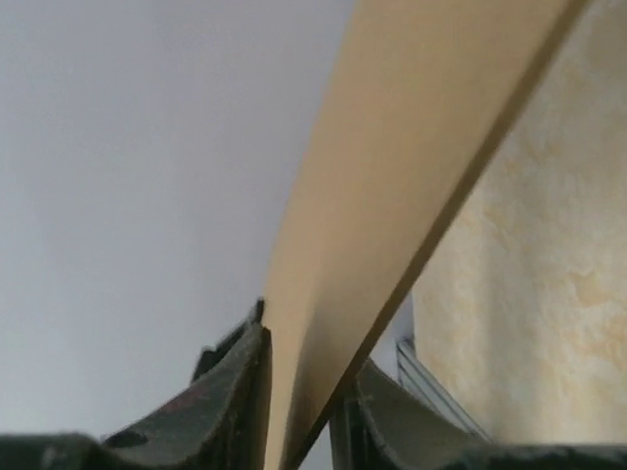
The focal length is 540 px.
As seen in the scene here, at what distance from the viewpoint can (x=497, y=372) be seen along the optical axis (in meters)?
0.556

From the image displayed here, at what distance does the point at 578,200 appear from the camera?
392 mm

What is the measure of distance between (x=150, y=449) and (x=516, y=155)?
1.457 feet

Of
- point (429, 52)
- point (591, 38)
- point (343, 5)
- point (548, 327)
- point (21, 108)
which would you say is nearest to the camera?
point (429, 52)

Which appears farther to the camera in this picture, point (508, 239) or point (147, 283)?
point (147, 283)

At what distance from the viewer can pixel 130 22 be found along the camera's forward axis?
614 mm

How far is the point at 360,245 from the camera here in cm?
11.9

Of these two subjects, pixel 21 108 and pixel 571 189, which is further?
pixel 21 108

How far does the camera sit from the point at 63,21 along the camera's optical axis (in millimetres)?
597

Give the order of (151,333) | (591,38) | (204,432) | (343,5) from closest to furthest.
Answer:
1. (204,432)
2. (591,38)
3. (343,5)
4. (151,333)

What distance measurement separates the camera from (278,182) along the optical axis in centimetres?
70.8

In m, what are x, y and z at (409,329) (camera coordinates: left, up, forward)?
(-0.147, -0.145, 0.811)

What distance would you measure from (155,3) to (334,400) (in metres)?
0.617

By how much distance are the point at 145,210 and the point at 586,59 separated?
20.26 inches

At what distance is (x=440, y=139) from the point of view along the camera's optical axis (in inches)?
3.51

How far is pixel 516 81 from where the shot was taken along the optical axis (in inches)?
2.70

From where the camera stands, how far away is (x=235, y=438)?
0.281 feet

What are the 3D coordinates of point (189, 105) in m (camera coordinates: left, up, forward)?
(0.150, 0.156, 0.655)

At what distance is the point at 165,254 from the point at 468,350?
0.398m

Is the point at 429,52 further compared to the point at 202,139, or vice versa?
the point at 202,139

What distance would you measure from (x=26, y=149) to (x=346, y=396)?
635 millimetres

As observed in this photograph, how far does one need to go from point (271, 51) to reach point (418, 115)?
1.950ft

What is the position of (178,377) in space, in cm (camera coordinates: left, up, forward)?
(19.2, -20.4, 75.5)
